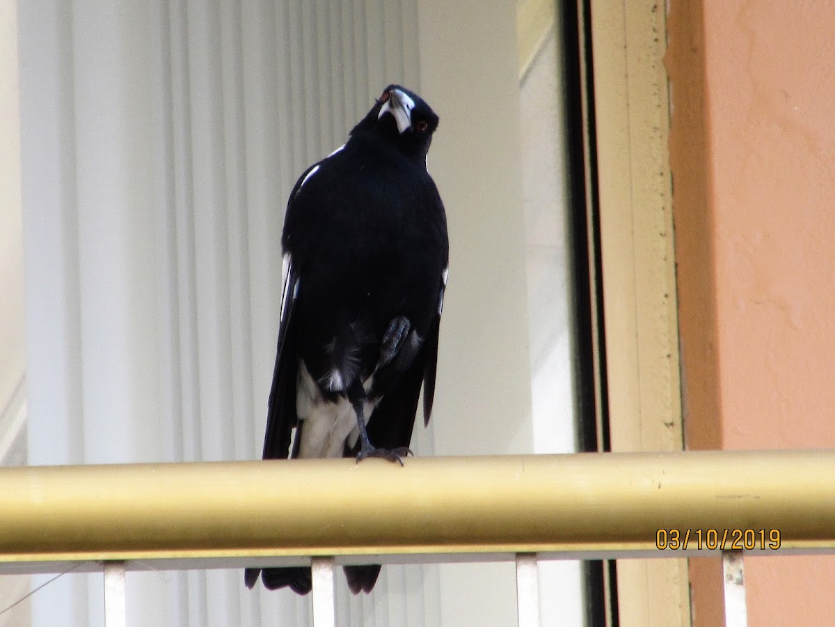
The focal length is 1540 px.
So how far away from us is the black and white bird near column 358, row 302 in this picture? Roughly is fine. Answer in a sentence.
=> The black and white bird near column 358, row 302 is at a depth of 107 cm.
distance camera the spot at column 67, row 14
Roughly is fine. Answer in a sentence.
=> The picture puts the spot at column 67, row 14 at a depth of 116 cm.
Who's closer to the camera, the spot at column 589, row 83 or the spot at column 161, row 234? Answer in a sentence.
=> Out of the spot at column 589, row 83 and the spot at column 161, row 234, closest to the camera is the spot at column 161, row 234.
